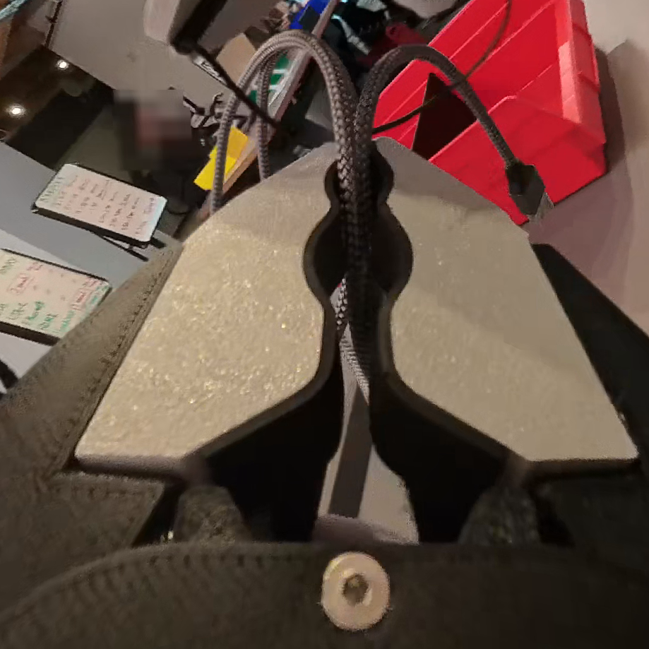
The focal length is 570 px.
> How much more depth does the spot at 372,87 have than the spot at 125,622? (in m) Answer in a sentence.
Relative to the camera, the spot at 372,87 is deeper than the spot at 125,622 by 0.059 metres.
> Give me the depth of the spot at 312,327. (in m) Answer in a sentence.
The depth at the spot at 312,327 is 0.081 metres.
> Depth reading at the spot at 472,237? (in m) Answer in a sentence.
The camera's distance to the spot at 472,237 comes out to 0.093 metres.
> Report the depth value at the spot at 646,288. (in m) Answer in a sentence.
The spot at 646,288 has a depth from the camera of 0.315 metres.
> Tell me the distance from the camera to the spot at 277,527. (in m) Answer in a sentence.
The distance between the lens and the spot at 277,527 is 0.266 metres.
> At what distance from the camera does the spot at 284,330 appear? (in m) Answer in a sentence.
Measured from the camera, the spot at 284,330 is 0.081 metres away.
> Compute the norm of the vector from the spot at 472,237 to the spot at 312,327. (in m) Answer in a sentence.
The 3D distance between the spot at 472,237 and the spot at 312,327 comes to 0.032 metres.
